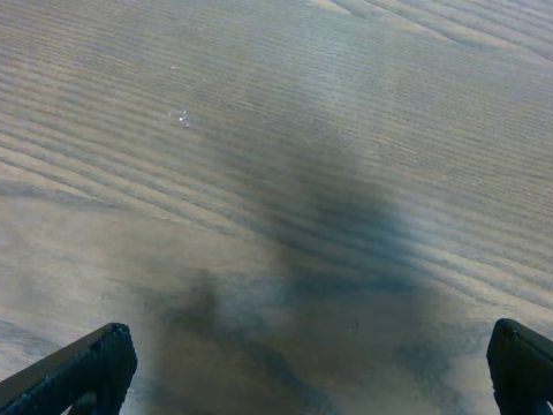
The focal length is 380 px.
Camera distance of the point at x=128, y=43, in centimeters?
23.4 cm or so.
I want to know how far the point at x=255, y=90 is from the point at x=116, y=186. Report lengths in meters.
Approximately 0.094 m.
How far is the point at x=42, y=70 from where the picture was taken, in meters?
I'd say 0.222 m.
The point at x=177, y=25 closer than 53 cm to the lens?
Yes
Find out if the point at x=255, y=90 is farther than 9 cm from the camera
Yes
